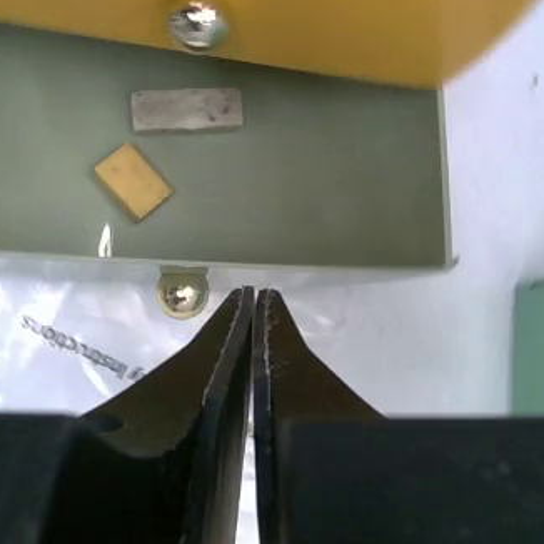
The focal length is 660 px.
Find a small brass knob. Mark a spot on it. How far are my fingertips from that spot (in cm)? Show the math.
Where the fingertips would meet: at (254, 306), depth ~ 14.9 cm
Small brass knob: at (182, 296), depth ~ 28.9 cm
Forward = object depth - fingertip depth = 28.9 - 14.9 = 14.0 cm
Right of the fingertips ~ -3.8 cm
Down from the fingertips ~ 1.1 cm
Straight-line distance = sqrt(forward**2 + right**2 + down**2) = sqrt(14.0**2 + (-3.8)**2 + 1.1**2) = 14.5 cm
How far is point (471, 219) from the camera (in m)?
0.38
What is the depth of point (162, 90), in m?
0.33
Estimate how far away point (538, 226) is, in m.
0.39
